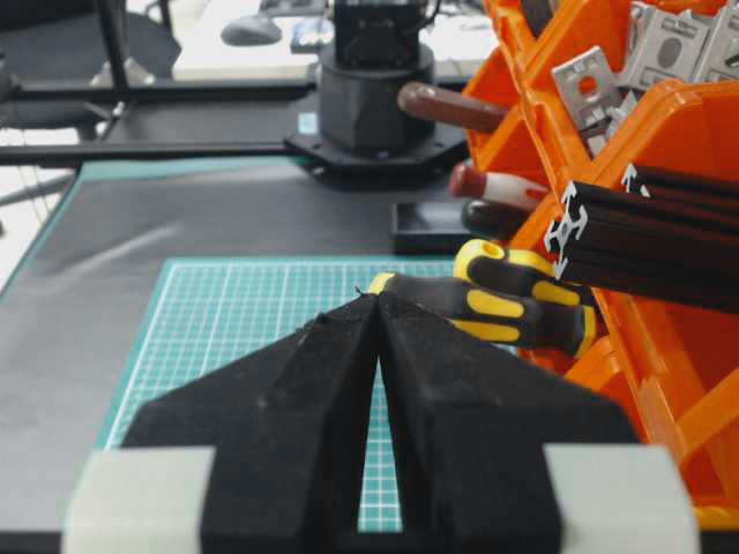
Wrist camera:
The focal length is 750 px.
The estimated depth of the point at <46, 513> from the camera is 442 millimeters.
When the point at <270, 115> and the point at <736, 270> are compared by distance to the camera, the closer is the point at <736, 270>.
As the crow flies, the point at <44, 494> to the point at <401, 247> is 332 millimeters.
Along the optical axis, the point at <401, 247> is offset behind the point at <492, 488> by 565 millimeters.
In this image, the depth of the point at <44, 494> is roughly 453 millimeters.
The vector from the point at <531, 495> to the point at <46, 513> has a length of 439 millimeters.
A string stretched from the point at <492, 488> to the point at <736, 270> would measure 142 millimeters.
